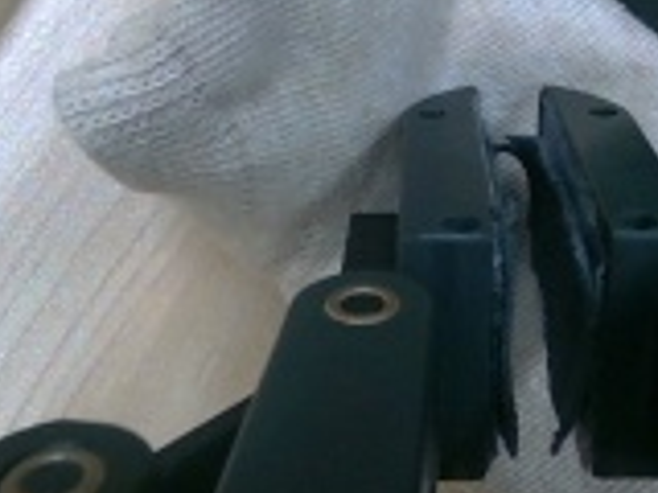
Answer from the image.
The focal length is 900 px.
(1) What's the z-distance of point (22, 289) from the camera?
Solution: Estimated at 0.124m.
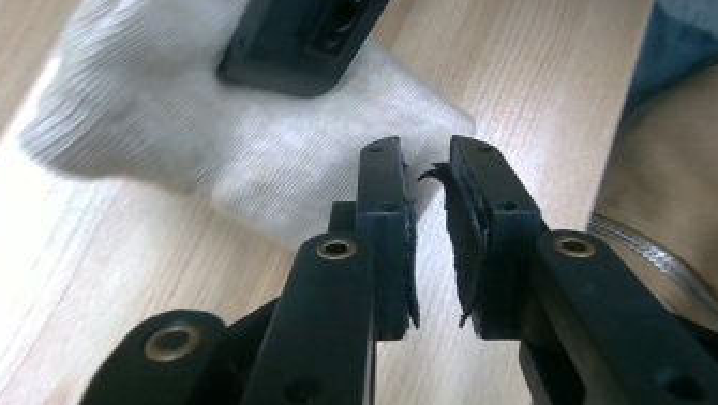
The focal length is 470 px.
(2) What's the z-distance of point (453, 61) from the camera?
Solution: Estimated at 0.150m.
